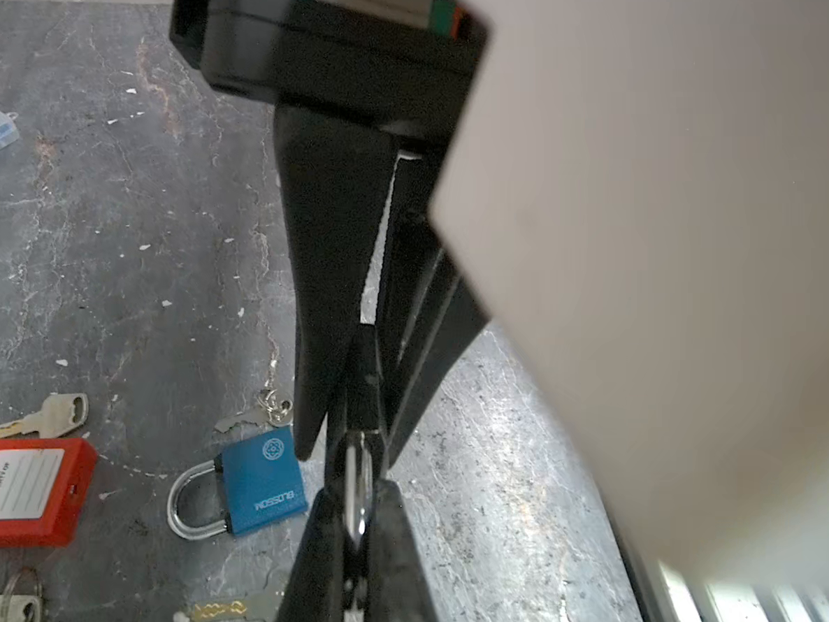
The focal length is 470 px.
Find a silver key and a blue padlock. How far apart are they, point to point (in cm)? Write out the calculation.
Silver key: at (61, 414), depth ≈ 24.5 cm
Blue padlock: at (256, 464), depth ≈ 22.1 cm
Gap across the image ≈ 10.8 cm
Depth gap = 24.5 - 22.1 = 2.4 cm
Straight-line distance = √(gap across the image² + depth gap²) = √(10.8² + 2.4²) = 11.1 cm
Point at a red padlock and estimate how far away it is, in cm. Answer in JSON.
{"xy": [24, 493], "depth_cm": 20.4}
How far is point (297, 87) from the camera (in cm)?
7.2
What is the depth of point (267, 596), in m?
0.200
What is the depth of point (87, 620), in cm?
19.3
